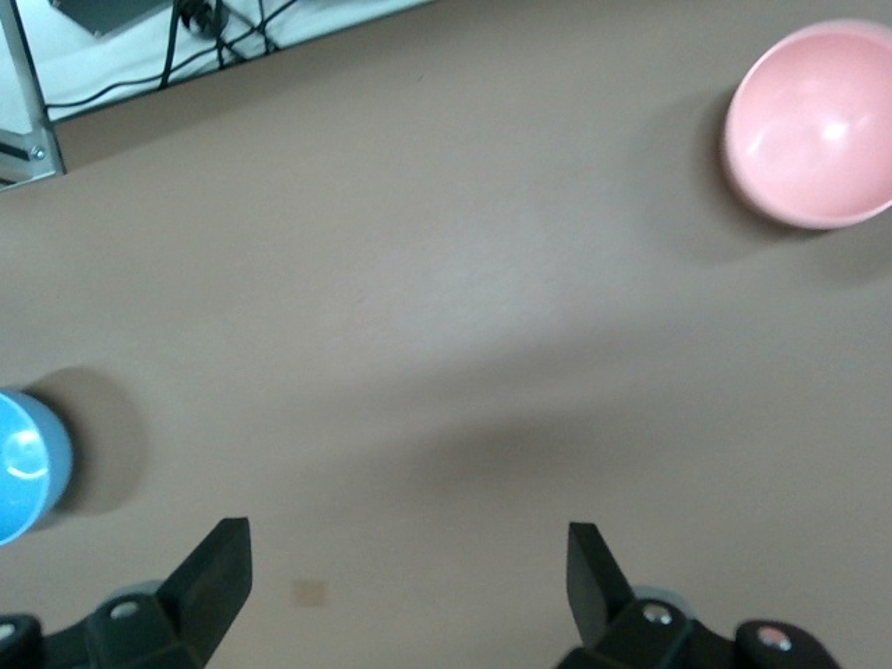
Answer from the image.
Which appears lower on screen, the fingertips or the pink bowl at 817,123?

The fingertips

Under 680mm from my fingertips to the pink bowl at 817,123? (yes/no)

Yes

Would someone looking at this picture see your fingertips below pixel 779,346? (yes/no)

Yes

